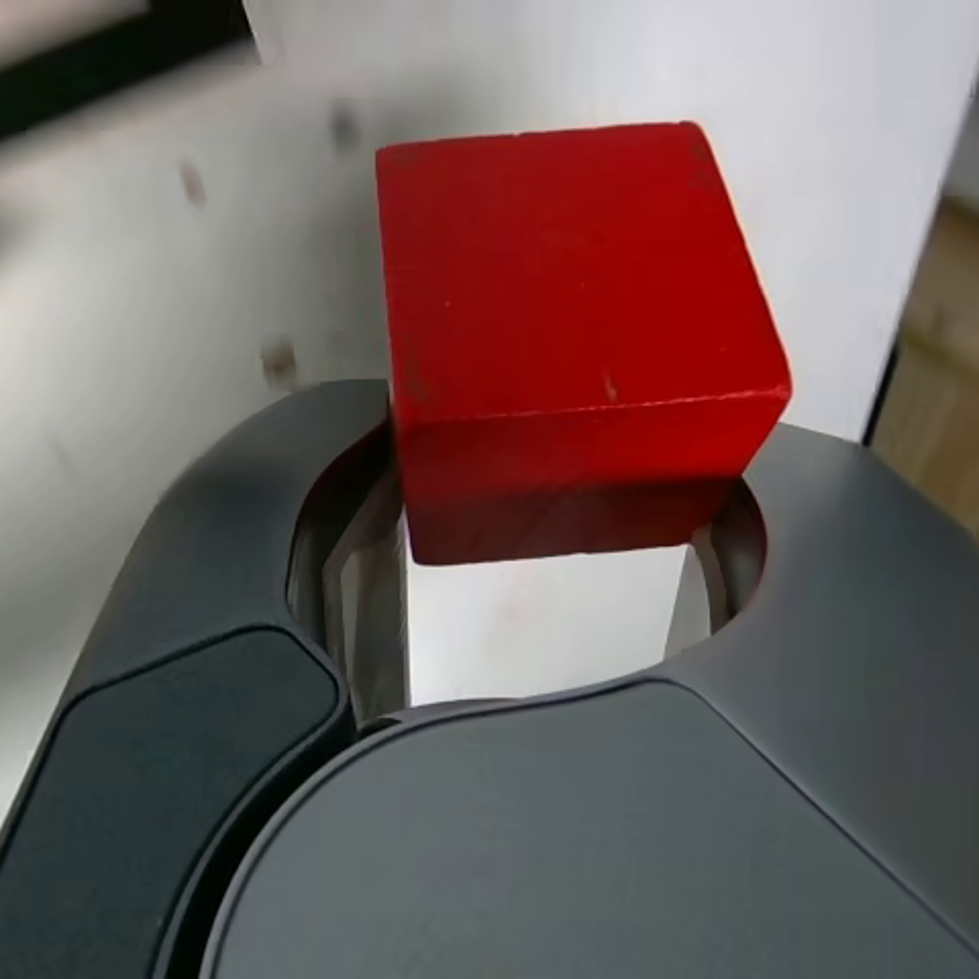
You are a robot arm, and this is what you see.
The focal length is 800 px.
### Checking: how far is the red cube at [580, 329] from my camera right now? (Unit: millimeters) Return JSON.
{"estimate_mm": 82}

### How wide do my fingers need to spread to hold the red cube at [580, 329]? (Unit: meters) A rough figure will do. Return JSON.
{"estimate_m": 0.04}

